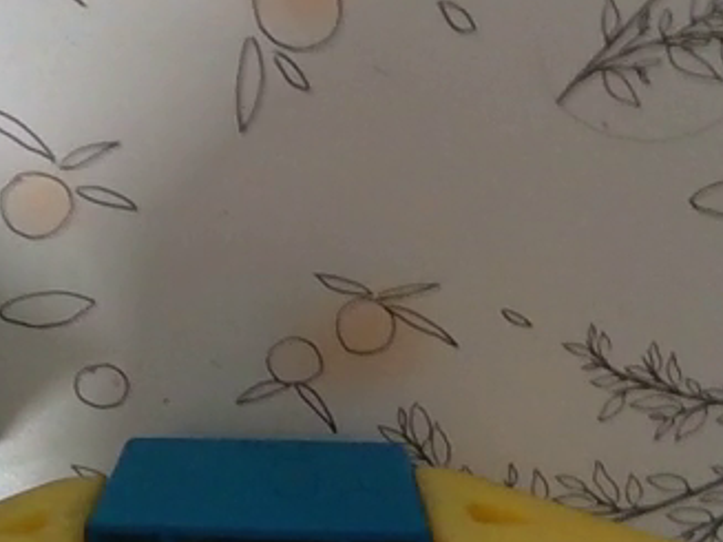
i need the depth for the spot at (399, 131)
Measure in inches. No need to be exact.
4

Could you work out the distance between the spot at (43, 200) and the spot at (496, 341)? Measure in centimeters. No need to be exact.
5

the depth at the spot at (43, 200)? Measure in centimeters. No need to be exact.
10

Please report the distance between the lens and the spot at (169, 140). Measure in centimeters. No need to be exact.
9

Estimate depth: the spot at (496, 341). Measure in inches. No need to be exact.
4

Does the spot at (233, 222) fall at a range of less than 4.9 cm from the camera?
no

